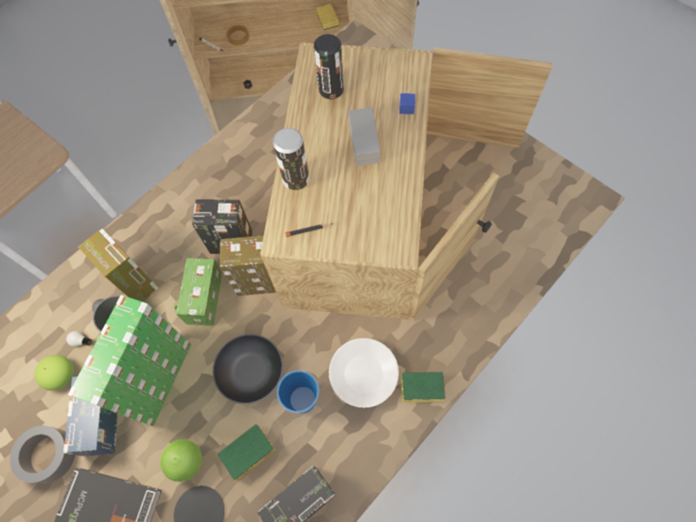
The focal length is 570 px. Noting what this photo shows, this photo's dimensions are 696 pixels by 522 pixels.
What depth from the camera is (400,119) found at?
3.799 ft

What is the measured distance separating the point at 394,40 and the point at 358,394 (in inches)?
58.93

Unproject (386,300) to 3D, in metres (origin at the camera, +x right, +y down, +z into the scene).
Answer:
(0.082, 0.083, 1.191)

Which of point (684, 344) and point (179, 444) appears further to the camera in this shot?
point (684, 344)

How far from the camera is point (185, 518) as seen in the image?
1138mm

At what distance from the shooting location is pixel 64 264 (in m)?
1.375

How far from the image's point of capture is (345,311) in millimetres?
1286

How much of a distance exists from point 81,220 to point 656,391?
2.433 meters

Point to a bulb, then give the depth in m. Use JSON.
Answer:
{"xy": [78, 339], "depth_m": 1.268}

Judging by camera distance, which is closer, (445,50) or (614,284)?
(445,50)

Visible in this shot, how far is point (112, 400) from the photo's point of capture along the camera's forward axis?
1008 millimetres

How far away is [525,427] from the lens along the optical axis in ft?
6.776

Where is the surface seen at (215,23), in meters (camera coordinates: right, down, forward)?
(-0.592, -1.059, 2.524)

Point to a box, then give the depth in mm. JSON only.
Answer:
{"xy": [199, 291], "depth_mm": 1251}

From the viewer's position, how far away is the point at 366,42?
5.345ft

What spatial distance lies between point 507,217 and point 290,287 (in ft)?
1.895

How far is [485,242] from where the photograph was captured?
136.5cm

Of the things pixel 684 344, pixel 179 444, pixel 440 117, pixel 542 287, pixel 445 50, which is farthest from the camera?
pixel 684 344

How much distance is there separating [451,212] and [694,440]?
1.399 m
